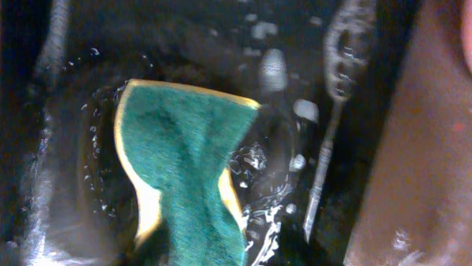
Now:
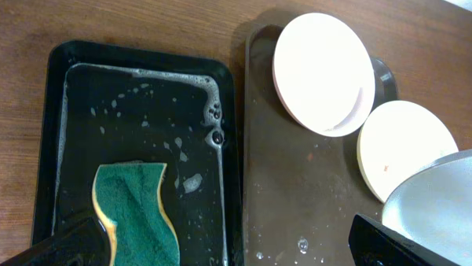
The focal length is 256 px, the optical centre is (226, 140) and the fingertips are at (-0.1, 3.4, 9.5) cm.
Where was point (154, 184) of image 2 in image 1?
[228, 142]
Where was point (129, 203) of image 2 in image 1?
[181, 165]
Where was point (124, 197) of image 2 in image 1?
[173, 154]
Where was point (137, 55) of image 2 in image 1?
out of view
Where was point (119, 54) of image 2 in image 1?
out of view
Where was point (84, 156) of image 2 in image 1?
[102, 52]
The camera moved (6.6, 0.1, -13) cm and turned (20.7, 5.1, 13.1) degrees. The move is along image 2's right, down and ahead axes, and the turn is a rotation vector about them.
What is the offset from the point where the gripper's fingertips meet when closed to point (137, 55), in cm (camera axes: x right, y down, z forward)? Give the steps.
Match in image 1: out of view, so can't triangulate
Depth ≈ 29.2 cm
Right of the camera = (x - centre x) × depth / focal length = (137 - 226) × 29.2 / 256 = -10.2 cm
Down from the camera = (y - centre y) × depth / focal length = (55 - 140) × 29.2 / 256 = -9.7 cm
Offset = (right, down, depth) - fingertips = (-10.2, -9.7, 29.2) - (-0.1, 3.4, 9.5) = (-10.1, -13.1, 19.7) cm
Between the fingers? no
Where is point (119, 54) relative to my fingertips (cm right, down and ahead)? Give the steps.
Match in image 1: out of view, so can't triangulate
Depth ≈ 28.7 cm
Right of the camera = (x - centre x) × depth / focal length = (119 - 226) × 28.7 / 256 = -12.0 cm
Down from the camera = (y - centre y) × depth / focal length = (54 - 140) × 28.7 / 256 = -9.6 cm
Offset = (right, down, depth) - fingertips = (-12.0, -9.6, 28.7) - (-0.1, 3.4, 9.5) = (-11.9, -13.0, 19.2) cm
Between the fingers? no
